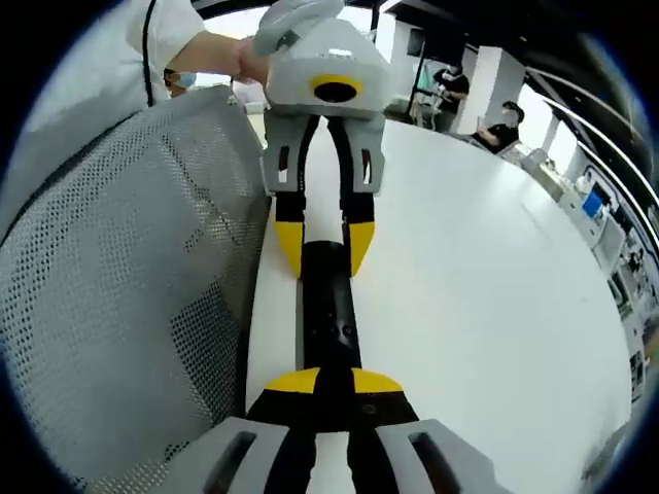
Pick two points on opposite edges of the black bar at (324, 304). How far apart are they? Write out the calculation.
Physical size ≈ 3.8 cm
Opposite edges: (303, 305), (352, 304)
Size in pixels = √((352 − 303)² + (305 − 304)²) = 49 px
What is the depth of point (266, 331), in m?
0.153
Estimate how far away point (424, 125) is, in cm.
183.3
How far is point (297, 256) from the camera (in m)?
0.174
